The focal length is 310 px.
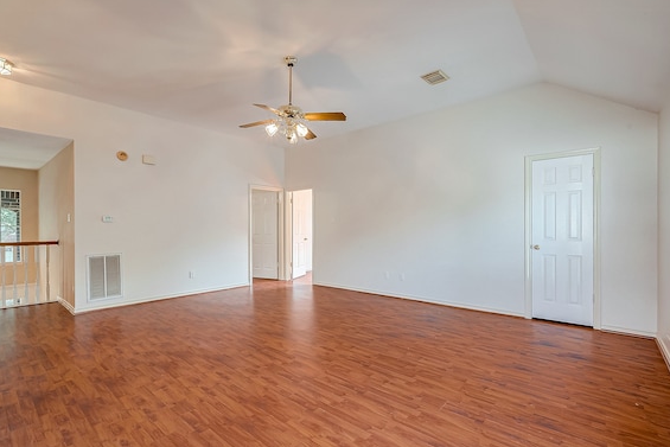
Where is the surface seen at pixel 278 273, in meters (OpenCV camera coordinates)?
(-1.31, 1.16, 7.26)

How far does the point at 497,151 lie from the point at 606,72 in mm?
1460

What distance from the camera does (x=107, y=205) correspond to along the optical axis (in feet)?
15.7

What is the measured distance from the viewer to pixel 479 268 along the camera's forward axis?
451cm

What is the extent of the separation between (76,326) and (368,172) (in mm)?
4836

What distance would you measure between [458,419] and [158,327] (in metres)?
3.55

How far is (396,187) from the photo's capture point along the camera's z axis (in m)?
5.42

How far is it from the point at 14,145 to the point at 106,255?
83.6 inches

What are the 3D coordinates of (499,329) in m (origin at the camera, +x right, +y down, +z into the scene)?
(2.00, 1.28, 3.74)

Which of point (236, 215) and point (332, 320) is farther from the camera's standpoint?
point (236, 215)

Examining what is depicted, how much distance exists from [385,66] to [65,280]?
563 cm

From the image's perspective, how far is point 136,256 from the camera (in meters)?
5.06

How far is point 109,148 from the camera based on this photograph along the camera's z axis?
4.80m

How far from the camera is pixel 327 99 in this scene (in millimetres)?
4444

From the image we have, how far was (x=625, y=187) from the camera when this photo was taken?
138 inches

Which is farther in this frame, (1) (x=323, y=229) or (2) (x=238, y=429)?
(1) (x=323, y=229)

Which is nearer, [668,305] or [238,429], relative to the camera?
[238,429]

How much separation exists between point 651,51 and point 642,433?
2.74m

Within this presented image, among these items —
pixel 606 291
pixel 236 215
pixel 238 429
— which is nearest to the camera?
pixel 238 429

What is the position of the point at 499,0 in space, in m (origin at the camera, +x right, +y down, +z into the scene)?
(1.32, -1.78, 2.54)

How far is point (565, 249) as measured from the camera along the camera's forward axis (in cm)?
387

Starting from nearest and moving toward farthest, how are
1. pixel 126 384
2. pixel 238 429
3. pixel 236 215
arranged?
pixel 238 429 < pixel 126 384 < pixel 236 215

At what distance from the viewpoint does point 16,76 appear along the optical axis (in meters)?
3.85
